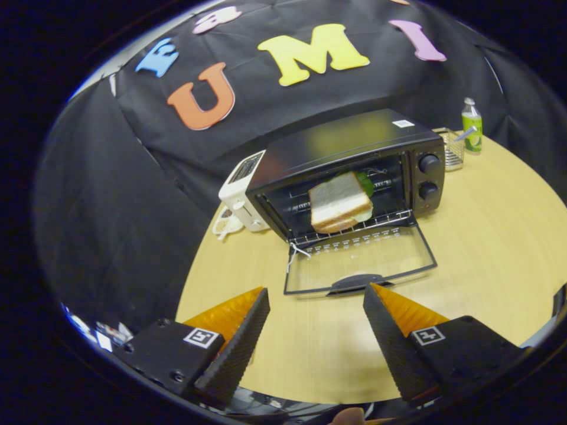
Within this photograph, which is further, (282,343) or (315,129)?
(315,129)

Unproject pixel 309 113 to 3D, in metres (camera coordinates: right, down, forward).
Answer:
(0.075, -0.405, 0.589)

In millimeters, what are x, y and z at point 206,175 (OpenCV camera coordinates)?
(-356, -189, 800)

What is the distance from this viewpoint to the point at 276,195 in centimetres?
36.3

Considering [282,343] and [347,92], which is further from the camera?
[347,92]

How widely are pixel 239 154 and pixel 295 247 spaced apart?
20.75 inches

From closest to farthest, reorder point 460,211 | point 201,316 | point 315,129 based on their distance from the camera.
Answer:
point 201,316 < point 460,211 < point 315,129

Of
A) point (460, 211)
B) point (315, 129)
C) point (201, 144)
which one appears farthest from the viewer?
point (201, 144)

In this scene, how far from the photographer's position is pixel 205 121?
25.30 inches

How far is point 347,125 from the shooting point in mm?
341

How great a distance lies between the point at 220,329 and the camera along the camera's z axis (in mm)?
82

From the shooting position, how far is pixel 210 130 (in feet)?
2.187

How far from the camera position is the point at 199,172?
0.793m

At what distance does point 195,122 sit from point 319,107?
50.0 centimetres

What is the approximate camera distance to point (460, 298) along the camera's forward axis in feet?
0.521

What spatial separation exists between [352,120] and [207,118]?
0.579 m

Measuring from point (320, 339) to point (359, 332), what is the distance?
63mm

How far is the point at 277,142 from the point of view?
0.428m

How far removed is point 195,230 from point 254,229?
20.82 inches

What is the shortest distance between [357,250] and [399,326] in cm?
28.1

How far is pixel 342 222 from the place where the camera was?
29.1 cm

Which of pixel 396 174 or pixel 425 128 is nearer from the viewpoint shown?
pixel 425 128

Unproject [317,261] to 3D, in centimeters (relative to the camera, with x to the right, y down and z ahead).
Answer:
(6.6, 11.2, 36.6)
